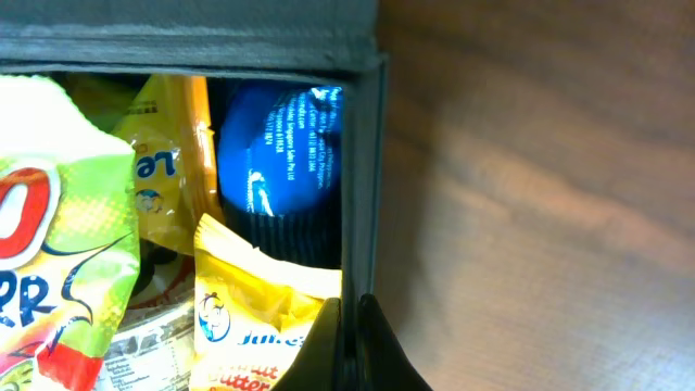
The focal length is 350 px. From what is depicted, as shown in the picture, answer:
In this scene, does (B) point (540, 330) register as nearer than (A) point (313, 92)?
No

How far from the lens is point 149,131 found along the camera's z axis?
12.2 cm

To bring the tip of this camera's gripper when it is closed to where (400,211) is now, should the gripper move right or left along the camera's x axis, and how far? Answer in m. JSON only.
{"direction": "right", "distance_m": 0.024}

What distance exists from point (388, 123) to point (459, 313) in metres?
0.097

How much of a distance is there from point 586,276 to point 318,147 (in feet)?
0.420

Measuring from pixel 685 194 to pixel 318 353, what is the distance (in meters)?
0.150

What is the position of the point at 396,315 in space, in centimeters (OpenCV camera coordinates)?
(2.6, 6.0, 17.3)

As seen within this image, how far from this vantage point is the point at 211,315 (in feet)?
0.380

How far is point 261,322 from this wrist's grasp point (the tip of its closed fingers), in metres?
0.036

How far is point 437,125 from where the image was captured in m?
0.133

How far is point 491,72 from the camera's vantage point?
123 mm

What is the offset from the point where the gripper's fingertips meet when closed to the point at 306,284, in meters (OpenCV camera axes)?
(-0.012, -0.005, 0.024)

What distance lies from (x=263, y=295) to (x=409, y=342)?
0.313ft

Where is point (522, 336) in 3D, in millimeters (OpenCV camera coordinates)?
(85, 68, 167)

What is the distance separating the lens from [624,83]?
118 millimetres

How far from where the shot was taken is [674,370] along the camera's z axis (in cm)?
16.3

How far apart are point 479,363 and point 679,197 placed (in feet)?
0.369

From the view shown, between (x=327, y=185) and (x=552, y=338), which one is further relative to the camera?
(x=552, y=338)

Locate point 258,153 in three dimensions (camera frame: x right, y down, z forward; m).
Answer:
(-0.028, -0.013, 0.114)

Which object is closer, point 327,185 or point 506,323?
point 327,185

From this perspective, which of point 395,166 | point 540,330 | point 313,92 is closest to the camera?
point 313,92

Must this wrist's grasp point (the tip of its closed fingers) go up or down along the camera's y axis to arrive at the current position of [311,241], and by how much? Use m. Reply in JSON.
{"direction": "up", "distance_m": 0.018}

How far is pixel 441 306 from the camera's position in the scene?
16.7 centimetres

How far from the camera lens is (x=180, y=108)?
0.122 metres

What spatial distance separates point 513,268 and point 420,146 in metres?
0.069

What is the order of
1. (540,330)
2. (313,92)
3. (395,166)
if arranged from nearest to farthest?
(313,92)
(395,166)
(540,330)

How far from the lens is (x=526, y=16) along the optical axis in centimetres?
11.4
